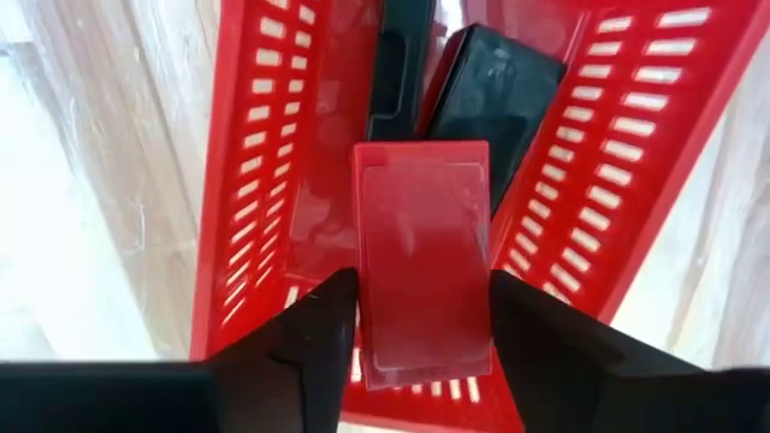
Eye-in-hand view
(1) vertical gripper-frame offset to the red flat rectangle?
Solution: 1.2 cm up
